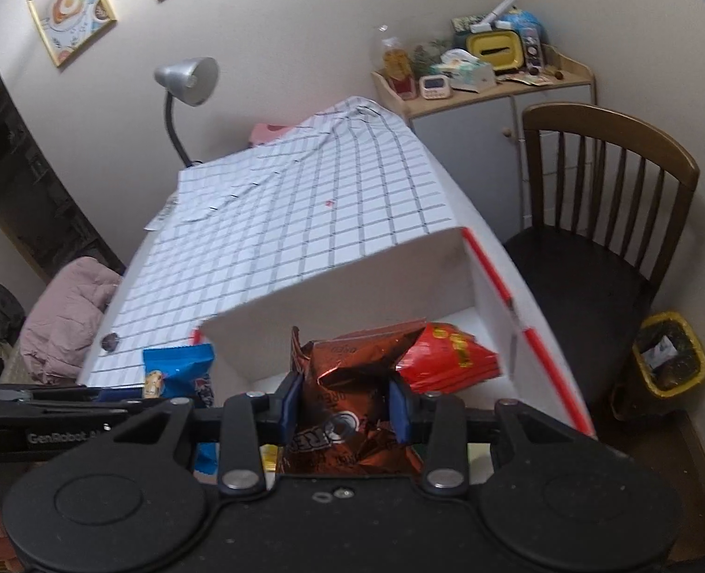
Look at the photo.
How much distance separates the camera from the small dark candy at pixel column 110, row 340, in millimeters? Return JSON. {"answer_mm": 536}
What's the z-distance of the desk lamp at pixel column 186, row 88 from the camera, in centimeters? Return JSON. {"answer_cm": 68.3}
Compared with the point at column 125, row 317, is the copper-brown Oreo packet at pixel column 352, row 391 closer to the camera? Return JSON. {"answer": true}
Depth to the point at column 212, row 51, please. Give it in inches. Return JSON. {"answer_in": 33.6}
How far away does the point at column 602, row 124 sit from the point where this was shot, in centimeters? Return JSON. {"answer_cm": 54.5}
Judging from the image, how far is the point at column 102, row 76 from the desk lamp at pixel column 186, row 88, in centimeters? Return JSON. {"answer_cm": 53.4}
